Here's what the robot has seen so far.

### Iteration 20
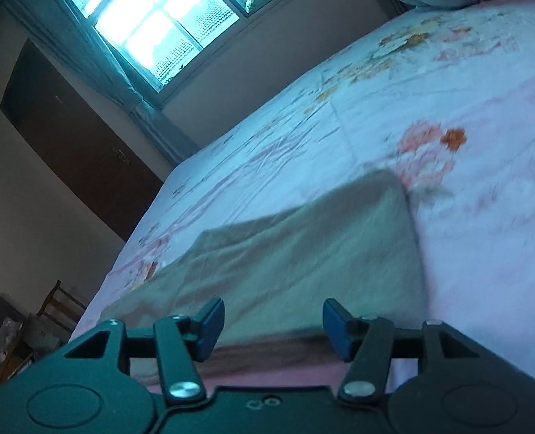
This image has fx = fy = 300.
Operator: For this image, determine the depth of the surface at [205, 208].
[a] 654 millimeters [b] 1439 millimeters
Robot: [a] 654 millimeters
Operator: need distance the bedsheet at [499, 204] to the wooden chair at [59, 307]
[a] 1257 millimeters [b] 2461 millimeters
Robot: [b] 2461 millimeters
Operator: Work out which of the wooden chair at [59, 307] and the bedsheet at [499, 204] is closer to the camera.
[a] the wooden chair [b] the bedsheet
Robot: [b] the bedsheet

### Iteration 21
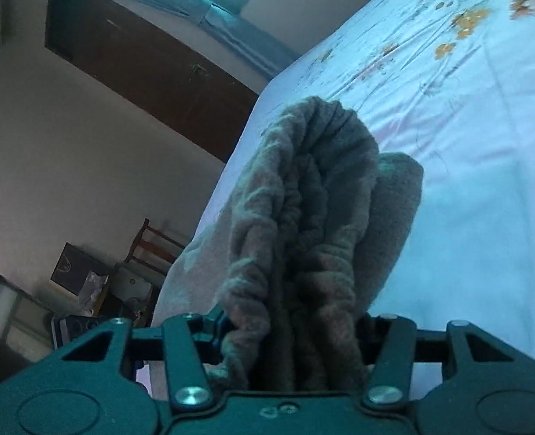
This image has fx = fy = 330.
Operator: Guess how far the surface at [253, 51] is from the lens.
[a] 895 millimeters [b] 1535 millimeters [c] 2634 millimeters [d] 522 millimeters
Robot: [b] 1535 millimeters
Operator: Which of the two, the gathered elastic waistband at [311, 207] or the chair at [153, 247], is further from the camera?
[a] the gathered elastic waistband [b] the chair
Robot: [b] the chair
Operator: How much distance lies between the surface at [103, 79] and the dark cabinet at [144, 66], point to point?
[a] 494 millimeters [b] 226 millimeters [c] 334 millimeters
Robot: [a] 494 millimeters
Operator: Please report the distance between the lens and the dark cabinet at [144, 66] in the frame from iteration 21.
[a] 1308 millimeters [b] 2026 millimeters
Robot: [b] 2026 millimeters
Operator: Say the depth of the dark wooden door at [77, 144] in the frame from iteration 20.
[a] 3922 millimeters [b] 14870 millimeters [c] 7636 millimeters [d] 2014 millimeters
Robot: [d] 2014 millimeters
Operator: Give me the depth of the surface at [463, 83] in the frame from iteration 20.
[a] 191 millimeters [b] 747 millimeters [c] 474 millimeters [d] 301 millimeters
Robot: [d] 301 millimeters
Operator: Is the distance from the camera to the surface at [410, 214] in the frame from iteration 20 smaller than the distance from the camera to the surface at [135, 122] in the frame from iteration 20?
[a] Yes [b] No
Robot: [a] Yes
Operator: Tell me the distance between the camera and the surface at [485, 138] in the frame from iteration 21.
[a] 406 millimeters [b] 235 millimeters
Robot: [b] 235 millimeters
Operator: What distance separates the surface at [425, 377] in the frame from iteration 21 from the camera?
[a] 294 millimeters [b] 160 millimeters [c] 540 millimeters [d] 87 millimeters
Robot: [b] 160 millimeters
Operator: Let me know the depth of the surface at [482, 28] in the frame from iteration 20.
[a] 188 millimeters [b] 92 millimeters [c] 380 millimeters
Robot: [c] 380 millimeters
